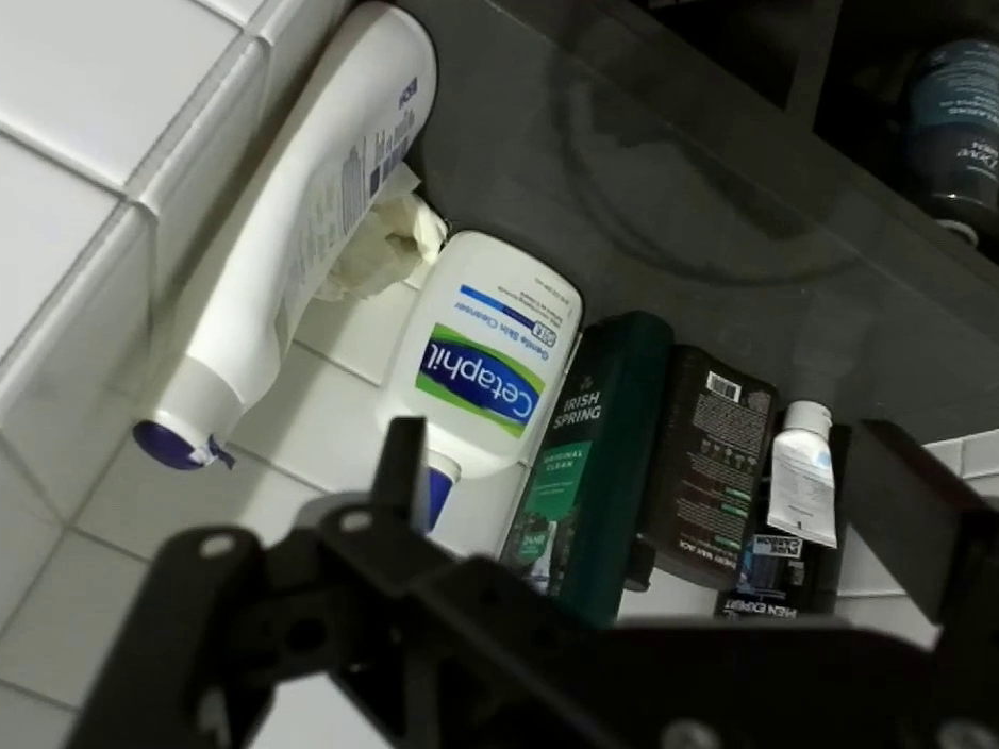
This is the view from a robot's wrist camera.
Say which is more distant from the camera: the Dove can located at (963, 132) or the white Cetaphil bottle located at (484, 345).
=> the Dove can
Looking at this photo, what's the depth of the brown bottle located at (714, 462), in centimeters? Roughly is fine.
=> ~48 centimeters
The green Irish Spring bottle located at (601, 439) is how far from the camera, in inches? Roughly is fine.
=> ~18 inches
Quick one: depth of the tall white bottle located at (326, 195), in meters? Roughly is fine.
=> ~0.33 meters
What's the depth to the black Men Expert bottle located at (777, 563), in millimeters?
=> ~477 millimeters
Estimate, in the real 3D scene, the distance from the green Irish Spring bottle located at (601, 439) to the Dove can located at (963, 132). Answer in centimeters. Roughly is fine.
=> ~32 centimeters
